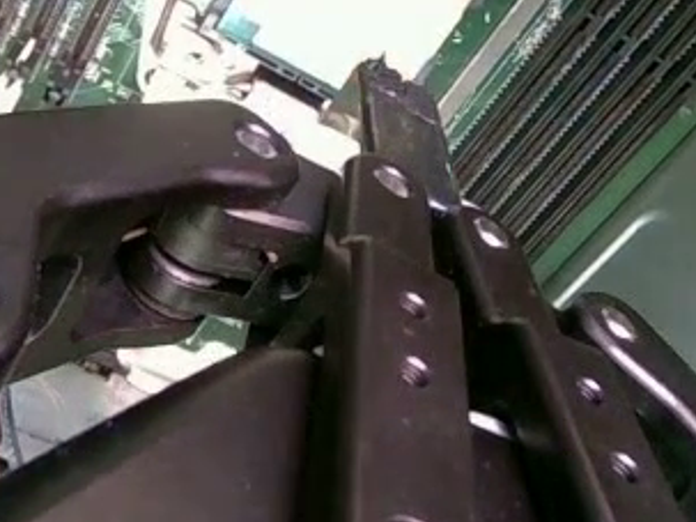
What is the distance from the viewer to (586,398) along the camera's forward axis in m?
0.097

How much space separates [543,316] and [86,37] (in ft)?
0.448

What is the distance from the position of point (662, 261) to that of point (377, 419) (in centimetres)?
16.3

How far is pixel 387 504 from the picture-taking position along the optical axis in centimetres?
6.9

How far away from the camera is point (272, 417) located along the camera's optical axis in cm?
8.1

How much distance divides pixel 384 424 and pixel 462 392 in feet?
0.043

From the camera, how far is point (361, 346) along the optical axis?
8.5 centimetres

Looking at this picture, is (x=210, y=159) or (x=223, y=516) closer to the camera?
(x=223, y=516)

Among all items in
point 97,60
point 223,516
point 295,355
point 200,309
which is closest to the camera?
point 223,516

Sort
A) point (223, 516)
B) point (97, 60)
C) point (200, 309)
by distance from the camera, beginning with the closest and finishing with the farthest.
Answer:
1. point (223, 516)
2. point (200, 309)
3. point (97, 60)

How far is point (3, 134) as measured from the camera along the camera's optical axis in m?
0.090

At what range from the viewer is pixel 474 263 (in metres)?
0.121

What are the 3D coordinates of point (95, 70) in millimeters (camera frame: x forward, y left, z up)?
(213, 61, 46)

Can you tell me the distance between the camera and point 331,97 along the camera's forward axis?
0.698 ft

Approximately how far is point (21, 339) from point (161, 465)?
1.5 cm

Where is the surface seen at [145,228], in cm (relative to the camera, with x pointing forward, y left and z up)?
(11.0, 2.5, 0.4)

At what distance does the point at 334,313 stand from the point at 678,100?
0.496 feet

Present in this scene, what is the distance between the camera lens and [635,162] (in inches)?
9.08

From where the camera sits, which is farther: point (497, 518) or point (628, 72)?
point (628, 72)

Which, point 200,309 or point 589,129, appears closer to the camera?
point 200,309

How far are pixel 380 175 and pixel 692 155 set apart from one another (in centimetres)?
13.0

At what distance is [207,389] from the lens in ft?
0.262

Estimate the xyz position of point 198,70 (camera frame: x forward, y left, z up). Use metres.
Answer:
(0.209, 0.035, 0.045)
